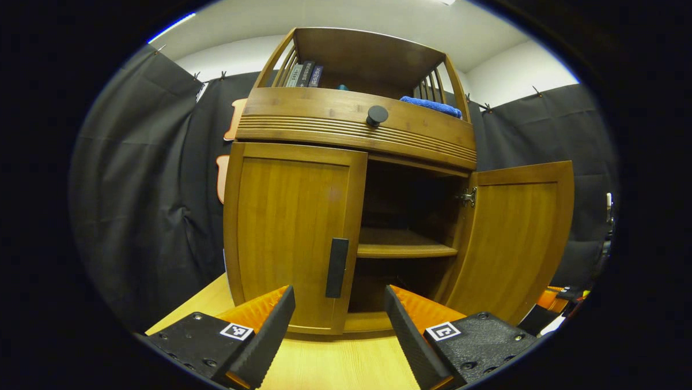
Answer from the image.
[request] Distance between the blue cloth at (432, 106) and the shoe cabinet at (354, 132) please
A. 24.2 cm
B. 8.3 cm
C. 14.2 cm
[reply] A.
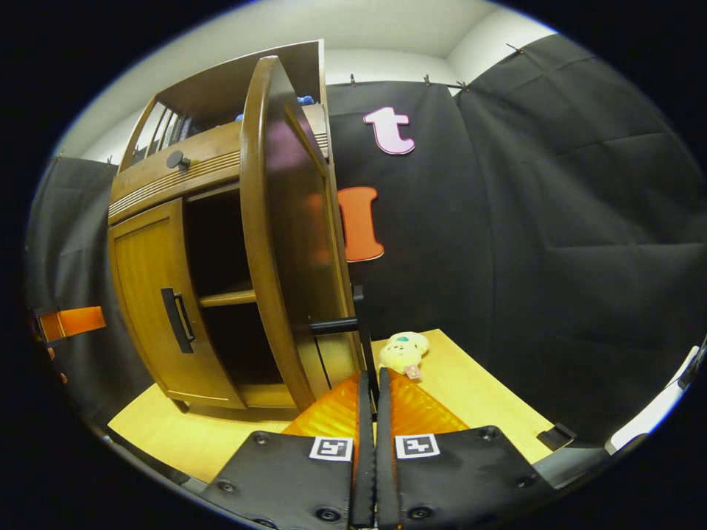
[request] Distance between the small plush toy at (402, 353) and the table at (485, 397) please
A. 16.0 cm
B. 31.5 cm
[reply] B.
